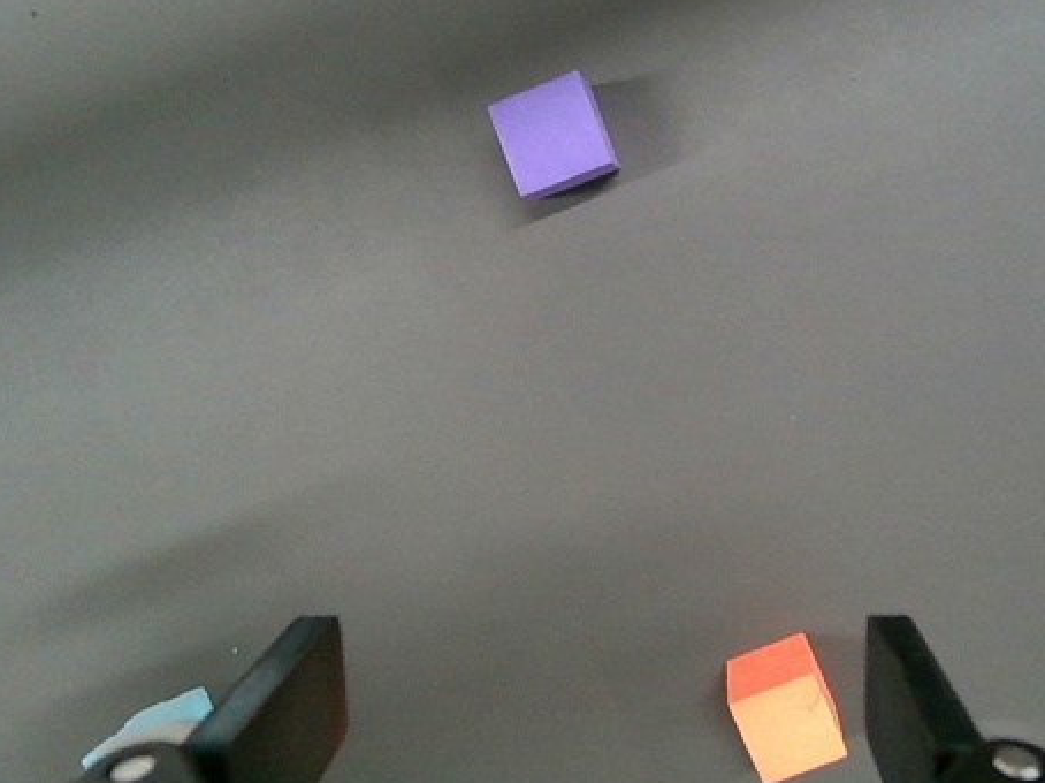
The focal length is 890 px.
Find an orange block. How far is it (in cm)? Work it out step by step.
Position in the image: (788, 708)
Endpoints: (737, 727), (831, 691)
Size in the image = sqrt((831 - 737)^2 + (727 - 691)^2) = 101 px
Actual size: about 6.7 cm
Distance = focal length * actual size / size in the image = 890 * 6.7 / 101 = 59.0 cm
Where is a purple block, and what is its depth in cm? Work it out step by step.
Position in the image: (551, 134)
Endpoints: (534, 89), (573, 187)
Size in the image = sqrt((573 - 534)^2 + (187 - 89)^2) = 105 px
Actual size: about 6.5 cm
Distance = focal length * actual size / size in the image = 890 * 6.5 / 105 = 55.1 cm
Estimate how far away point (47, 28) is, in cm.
62.6
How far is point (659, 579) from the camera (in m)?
0.643
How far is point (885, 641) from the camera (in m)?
0.143
